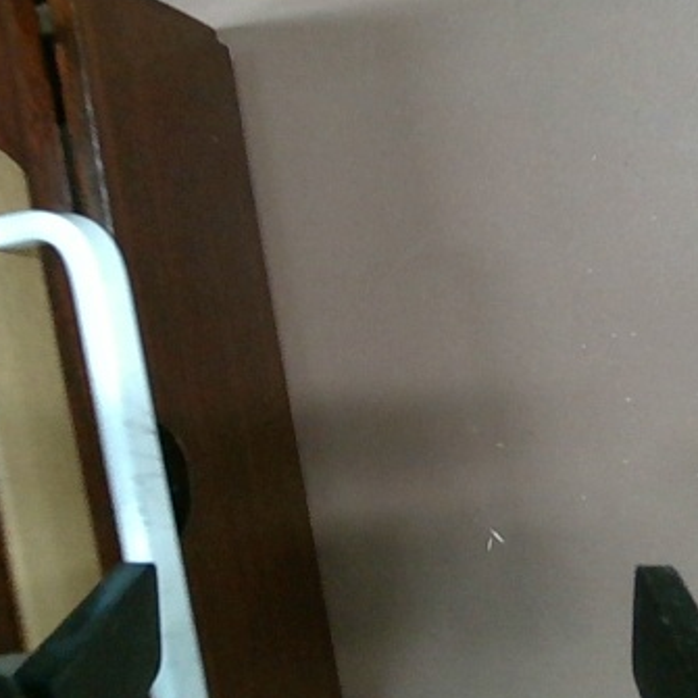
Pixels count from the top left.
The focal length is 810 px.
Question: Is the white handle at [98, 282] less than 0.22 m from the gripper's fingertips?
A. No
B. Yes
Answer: B

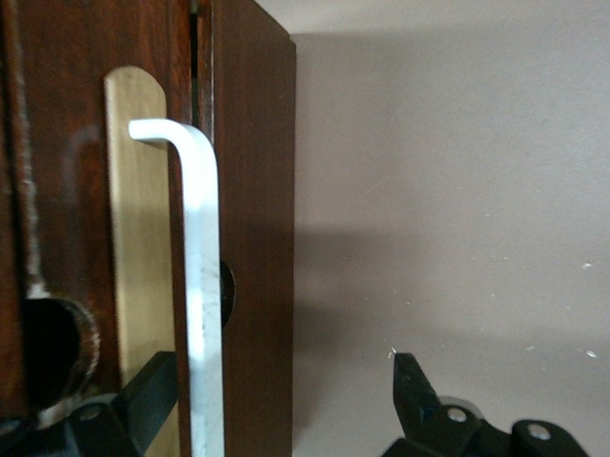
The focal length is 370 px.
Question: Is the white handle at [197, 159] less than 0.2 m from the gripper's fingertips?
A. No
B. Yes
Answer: B

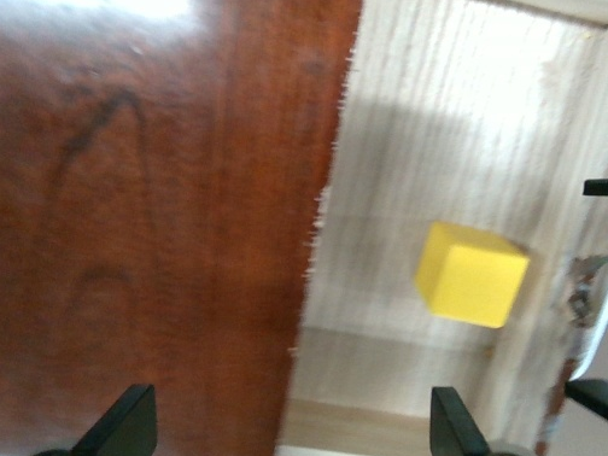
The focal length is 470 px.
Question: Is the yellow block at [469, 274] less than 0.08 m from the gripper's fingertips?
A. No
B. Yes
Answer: A

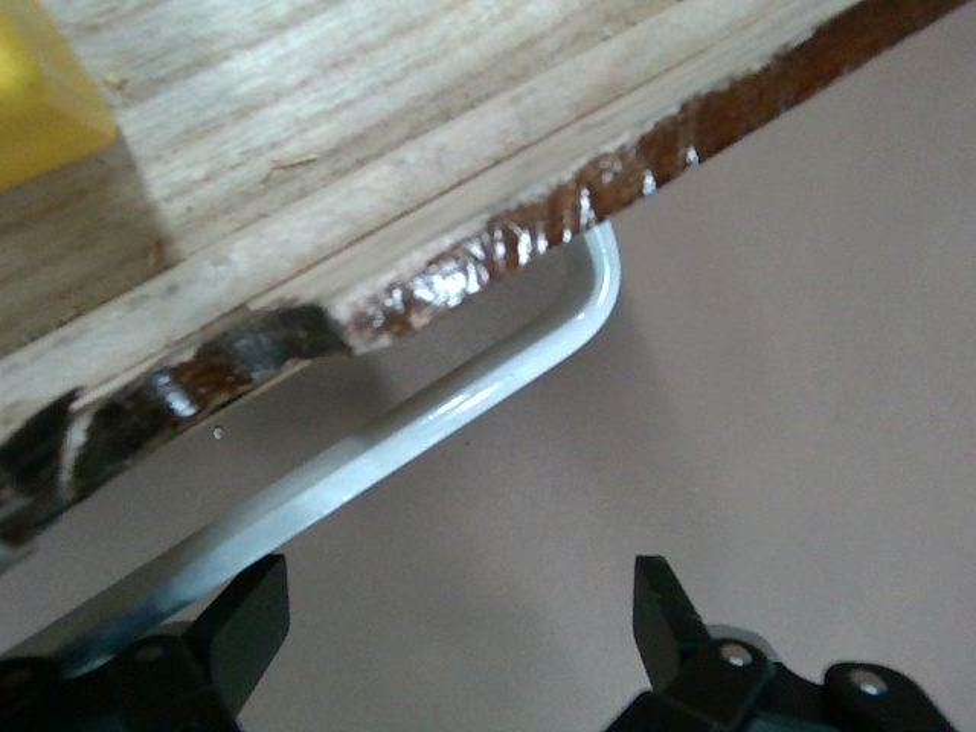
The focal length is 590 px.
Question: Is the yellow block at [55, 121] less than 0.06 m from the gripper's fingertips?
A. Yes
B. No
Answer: B

